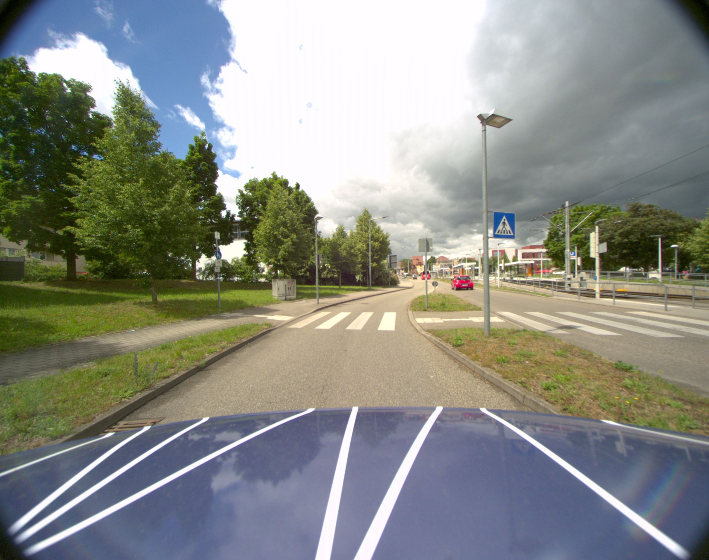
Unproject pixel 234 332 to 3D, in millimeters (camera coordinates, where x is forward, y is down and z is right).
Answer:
(7318, 1475, -3584)

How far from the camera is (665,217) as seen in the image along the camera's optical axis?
2798 cm

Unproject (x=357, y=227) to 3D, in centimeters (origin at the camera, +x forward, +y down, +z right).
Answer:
(3401, -761, 16)

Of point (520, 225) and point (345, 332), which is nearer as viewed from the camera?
point (520, 225)

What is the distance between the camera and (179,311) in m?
10.1

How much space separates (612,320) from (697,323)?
1.76 metres

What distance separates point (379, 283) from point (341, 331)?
2916 centimetres

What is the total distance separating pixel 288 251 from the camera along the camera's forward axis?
55.6 feet

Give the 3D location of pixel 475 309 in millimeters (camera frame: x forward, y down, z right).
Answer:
(11023, 1173, 5283)

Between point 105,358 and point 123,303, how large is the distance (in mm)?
7925

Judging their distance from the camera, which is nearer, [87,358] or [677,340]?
[87,358]

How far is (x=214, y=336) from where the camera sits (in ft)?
22.4

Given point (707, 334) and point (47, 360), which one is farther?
point (707, 334)

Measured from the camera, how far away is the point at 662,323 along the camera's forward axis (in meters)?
7.51

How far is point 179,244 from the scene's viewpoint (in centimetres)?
938

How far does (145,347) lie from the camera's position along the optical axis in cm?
613

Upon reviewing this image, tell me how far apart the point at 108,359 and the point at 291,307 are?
28.0 ft

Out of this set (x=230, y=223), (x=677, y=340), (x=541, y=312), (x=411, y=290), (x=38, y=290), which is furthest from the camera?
(x=411, y=290)

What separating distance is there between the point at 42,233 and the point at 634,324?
1035 inches

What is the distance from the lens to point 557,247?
44926 millimetres

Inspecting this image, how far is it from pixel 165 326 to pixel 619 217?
158 feet

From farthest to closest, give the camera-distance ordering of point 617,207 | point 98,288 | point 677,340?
point 617,207 > point 98,288 > point 677,340

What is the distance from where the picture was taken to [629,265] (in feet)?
102
